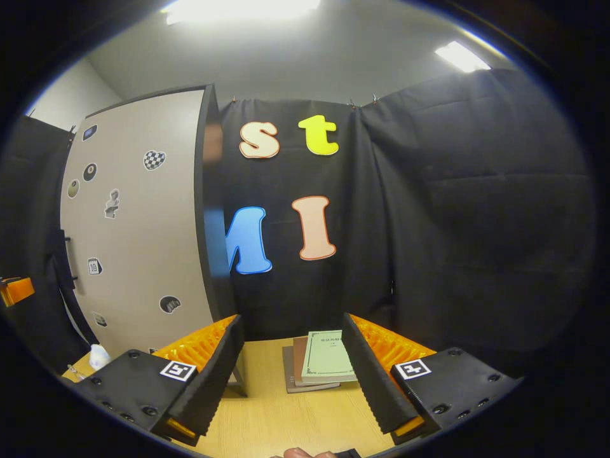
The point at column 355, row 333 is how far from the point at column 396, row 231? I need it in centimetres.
78.9 centimetres

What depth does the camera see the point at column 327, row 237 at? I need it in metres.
0.906 metres

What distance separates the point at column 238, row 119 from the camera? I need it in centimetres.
81.7 centimetres

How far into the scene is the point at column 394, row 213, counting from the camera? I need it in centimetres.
82.9 centimetres

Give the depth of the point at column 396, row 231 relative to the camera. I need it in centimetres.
81.2 centimetres

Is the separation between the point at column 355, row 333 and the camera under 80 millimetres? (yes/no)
No

